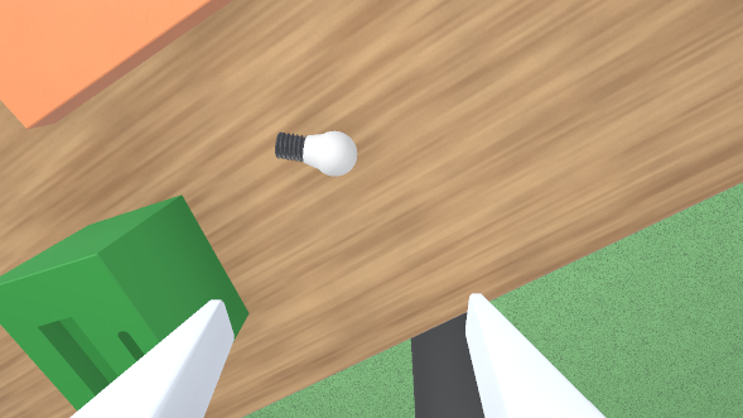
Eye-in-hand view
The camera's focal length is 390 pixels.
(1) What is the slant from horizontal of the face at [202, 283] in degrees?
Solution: 90
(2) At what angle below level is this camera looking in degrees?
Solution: 68
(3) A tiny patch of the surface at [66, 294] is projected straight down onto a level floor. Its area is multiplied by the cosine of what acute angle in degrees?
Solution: 0
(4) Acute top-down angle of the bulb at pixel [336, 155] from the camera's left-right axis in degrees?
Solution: 8
